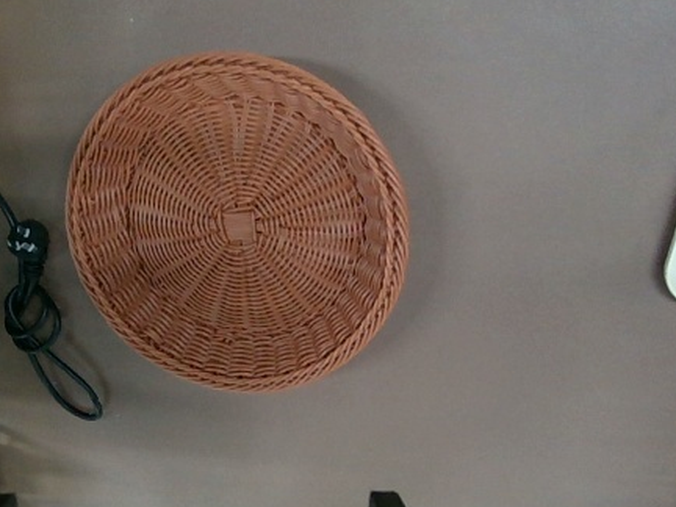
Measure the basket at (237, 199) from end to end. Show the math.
True size ~ 28.7 cm
Edge pixels: (68, 222), (407, 222)
Apparent size = 407 - 68 = 339 px
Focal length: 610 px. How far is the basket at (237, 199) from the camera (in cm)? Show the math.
Distance from the camera = focal length * true size / apparent size = 610 * 28.7 / 339 = 51.6 cm
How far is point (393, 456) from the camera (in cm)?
61.6
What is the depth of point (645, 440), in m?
0.558
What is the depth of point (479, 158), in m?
0.496
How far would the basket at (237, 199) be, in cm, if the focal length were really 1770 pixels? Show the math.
Distance from the camera = focal length * true size / apparent size = 1770 * 28.7 / 339 = 149.8 cm
